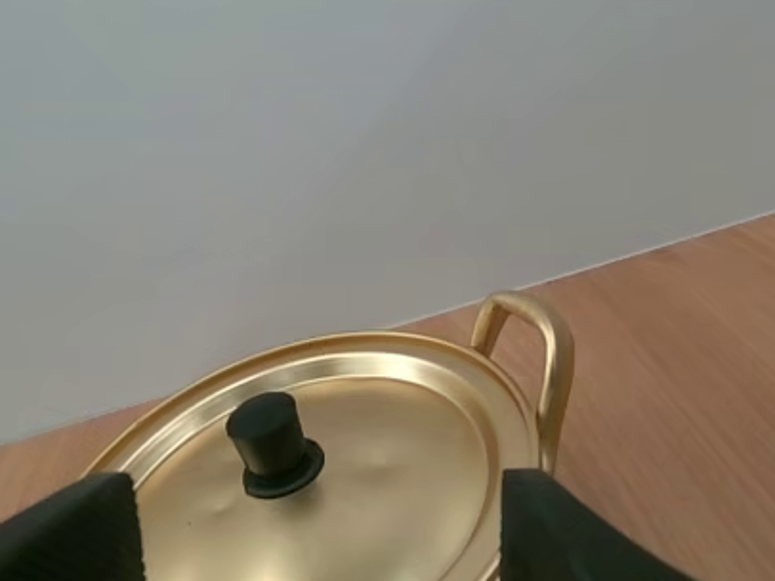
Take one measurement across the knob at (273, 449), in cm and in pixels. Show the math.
Real span ≈ 3.2 cm
Opposite edges: (248, 399), (294, 491)
Apparent span = √((294 - 248)² + (491 - 399)²) = 103 px
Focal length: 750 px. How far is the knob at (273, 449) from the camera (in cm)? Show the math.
Depth = focal length · real span / apparent span = 750 · 3.2 / 103 = 23.3 cm
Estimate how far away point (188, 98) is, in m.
0.372
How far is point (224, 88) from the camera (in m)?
0.372
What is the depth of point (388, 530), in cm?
21.4
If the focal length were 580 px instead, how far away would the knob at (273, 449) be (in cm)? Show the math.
Depth = focal length · real span / apparent span = 580 · 3.2 / 103 = 18.0 cm
